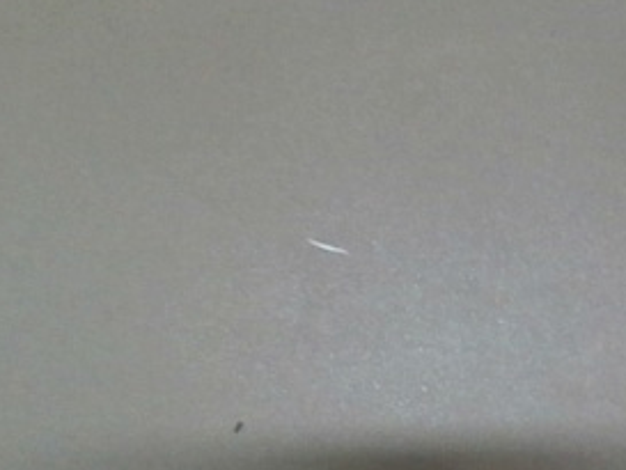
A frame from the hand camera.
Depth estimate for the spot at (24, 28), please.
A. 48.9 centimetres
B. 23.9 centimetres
B.
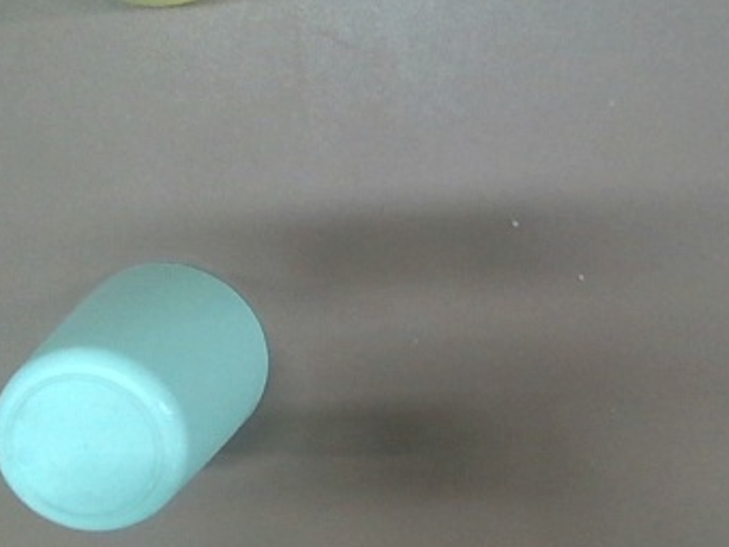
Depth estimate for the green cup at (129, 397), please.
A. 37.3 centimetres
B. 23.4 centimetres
B.
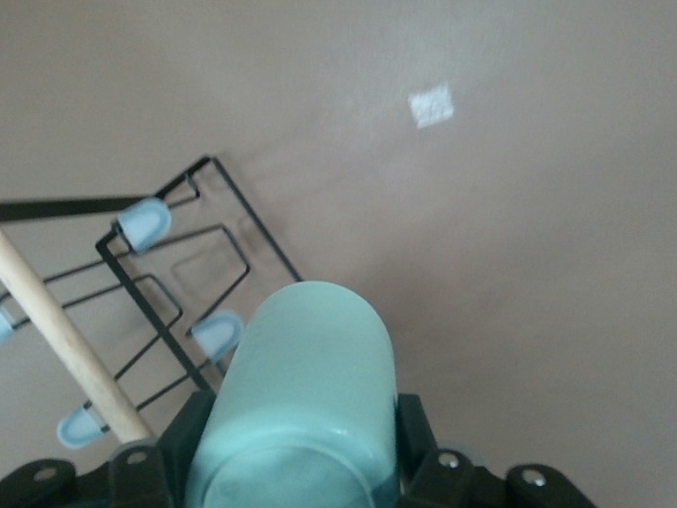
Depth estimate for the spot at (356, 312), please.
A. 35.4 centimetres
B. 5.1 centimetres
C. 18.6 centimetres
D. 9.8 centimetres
C.
